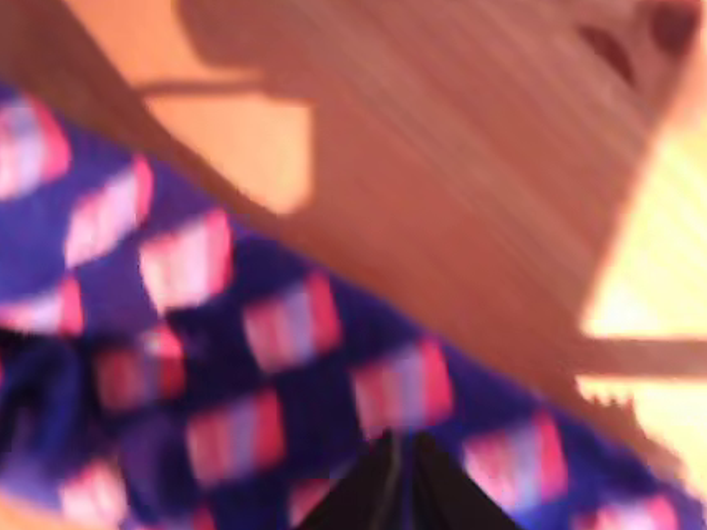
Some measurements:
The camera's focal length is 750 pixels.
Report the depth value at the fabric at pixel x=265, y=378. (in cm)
16 cm
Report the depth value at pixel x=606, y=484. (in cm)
15 cm
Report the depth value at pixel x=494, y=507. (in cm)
10 cm
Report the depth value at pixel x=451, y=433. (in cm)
15 cm
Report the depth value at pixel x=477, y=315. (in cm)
18 cm
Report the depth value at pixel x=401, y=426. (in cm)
15 cm
